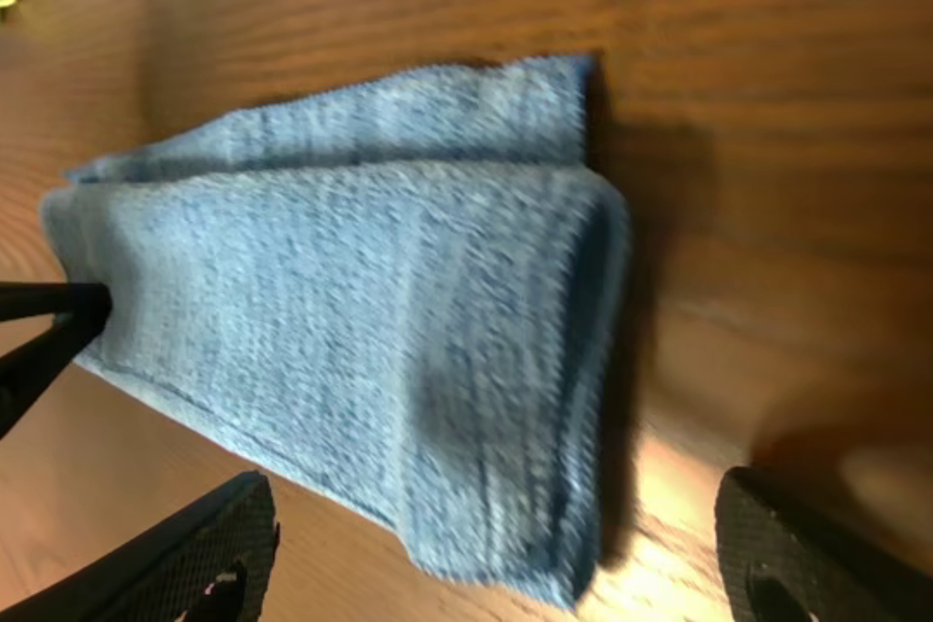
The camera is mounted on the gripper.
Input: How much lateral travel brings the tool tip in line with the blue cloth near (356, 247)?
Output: 1.3 in to the left
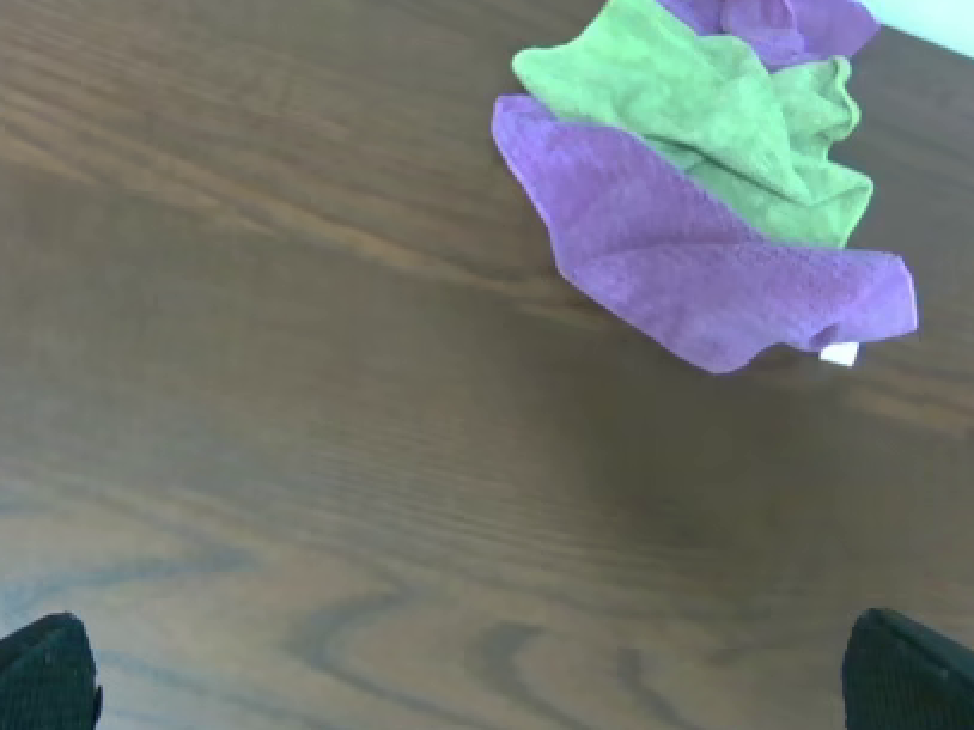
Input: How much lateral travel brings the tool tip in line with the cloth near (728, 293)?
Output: 6.0 in to the right
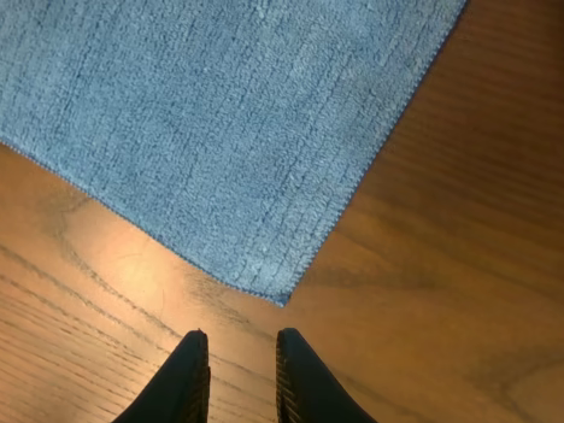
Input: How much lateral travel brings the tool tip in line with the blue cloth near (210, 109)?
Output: 0.6 in to the left
